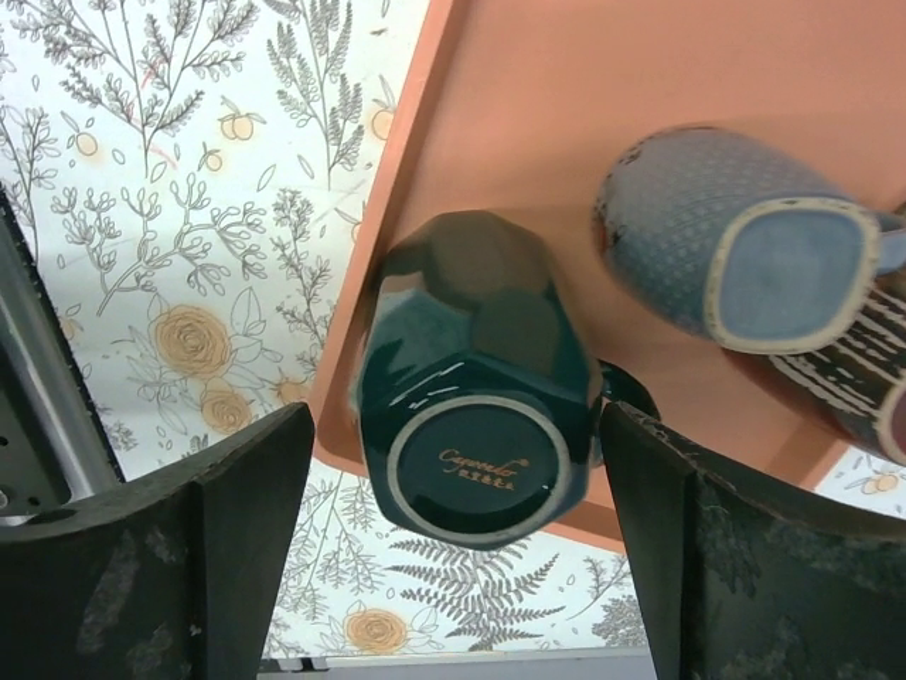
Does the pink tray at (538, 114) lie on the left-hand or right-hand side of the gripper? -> The pink tray at (538, 114)? right.
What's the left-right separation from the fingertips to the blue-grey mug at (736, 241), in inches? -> It's 2.9 in right.
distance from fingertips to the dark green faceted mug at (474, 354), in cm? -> I estimate 2.5 cm.
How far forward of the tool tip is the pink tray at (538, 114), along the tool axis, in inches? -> 4.8 in.
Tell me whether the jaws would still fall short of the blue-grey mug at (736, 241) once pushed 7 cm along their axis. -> No.
